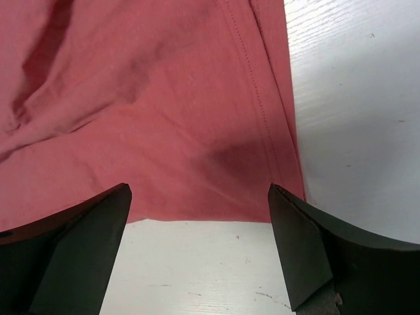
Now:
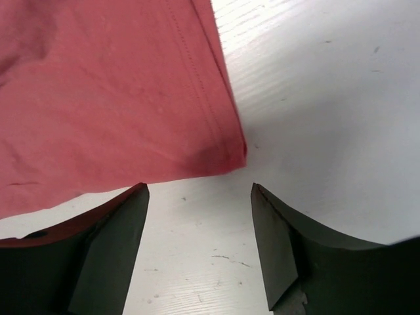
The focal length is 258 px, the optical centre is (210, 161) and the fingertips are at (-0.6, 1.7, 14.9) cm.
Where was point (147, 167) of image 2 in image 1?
[208, 205]
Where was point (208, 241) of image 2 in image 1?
[254, 278]
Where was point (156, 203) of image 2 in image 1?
[210, 238]
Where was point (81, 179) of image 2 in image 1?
[148, 207]
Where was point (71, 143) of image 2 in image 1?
[144, 175]
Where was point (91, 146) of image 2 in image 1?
[161, 180]
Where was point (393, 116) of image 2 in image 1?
out of view
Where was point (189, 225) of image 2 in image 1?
[238, 261]
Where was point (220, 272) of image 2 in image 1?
[261, 309]
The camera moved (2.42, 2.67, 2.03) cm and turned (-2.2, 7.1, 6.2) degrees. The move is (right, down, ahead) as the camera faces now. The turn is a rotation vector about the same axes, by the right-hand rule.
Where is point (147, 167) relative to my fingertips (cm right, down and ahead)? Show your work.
Match in image 1: (208, 205)
Lens distortion: small
With the camera's turn undone = (208, 205) rotated by (2.2, -7.1, -6.2) degrees = (180, 197)
Shift in x = 180 - 147 = 33 px
Pixels from centre = 180 - 210 = -30 px
Depth = (focal length * move right - pixels from centre * move ahead) / shift = (258 * 2.42 - (-30) * 2.03) / 33 = (624.36 - (-60.9)) / 33 = 685.26 / 33 = 20.8 cm
Right of the camera = (x - centre x) * depth / focal length = (147 - 210) * 20.8 / 258 = -5.1 cm
Down from the camera = (y - centre y) * depth / focal length = (167 - 161) * 20.8 / 258 = 0.5 cm
From the fingertips = (right, down, depth) - fingertips = (-5.1, 0.5, 20.8) - (-0.6, 1.7, 14.9) = (-4.5, -1.2, 5.9) cm
If I closed now, would that point be between the fingertips? no
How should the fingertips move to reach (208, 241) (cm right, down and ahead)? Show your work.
Match in image 1: (254, 278)
Lens distortion: small
With the camera's turn undone = (254, 278) rotated by (2.2, -7.1, -6.2) degrees = (233, 261)
Shift in x = 233 - 208 = 25 px
Pixels from centre = 233 - 210 = 23 px
Depth = (focal length * move right - pixels from centre * move ahead) / shift = (258 * 2.42 - 23 * 2.03) / 25 = (624.36 - 46.69) / 25 = 577.67 / 25 = 23.1 cm
Right of the camera = (x - centre x) * depth / focal length = (208 - 210) * 23.1 / 258 = -0.2 cm
Down from the camera = (y - centre y) * depth / focal length = (241 - 161) * 23.1 / 258 = 7.2 cm
From the fingertips = (right, down, depth) - fingertips = (-0.2, 7.2, 23.1) - (-0.6, 1.7, 14.9) = (0.4, 5.5, 8.2) cm
If I closed now, would that point be between the fingertips? no
